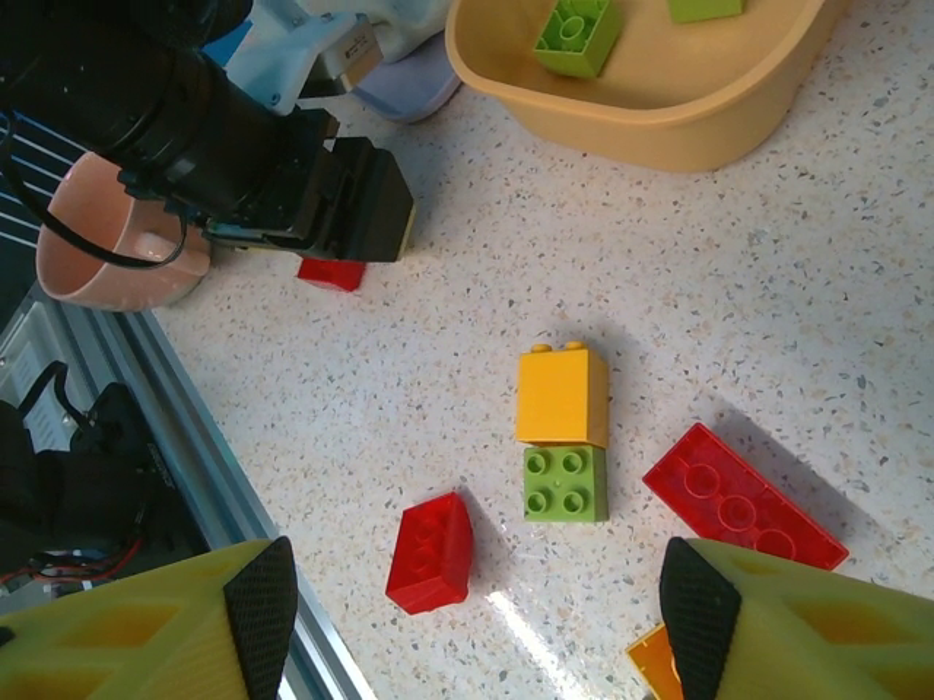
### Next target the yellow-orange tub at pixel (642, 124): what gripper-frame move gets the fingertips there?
6.2 centimeters to the right, 5.6 centimeters up and 15.7 centimeters forward

